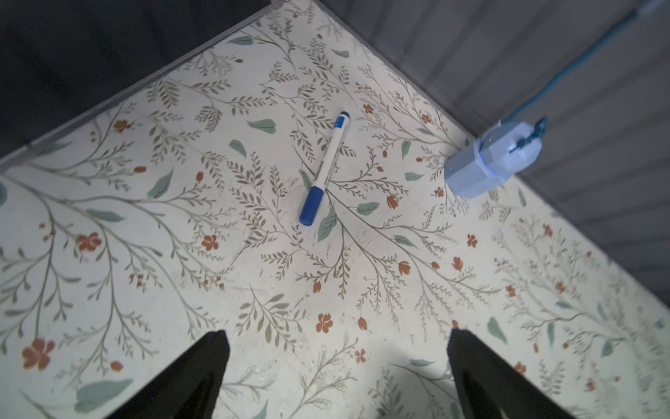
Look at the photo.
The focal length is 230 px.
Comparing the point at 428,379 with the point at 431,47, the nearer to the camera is the point at 428,379.
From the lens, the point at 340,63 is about 333 mm away.
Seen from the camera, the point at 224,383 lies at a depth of 189 mm.
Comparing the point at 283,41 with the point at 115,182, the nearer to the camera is the point at 115,182.
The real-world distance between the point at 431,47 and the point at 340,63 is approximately 137 mm.
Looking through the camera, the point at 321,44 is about 334 mm away.
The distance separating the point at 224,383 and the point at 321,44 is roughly 387 mm.
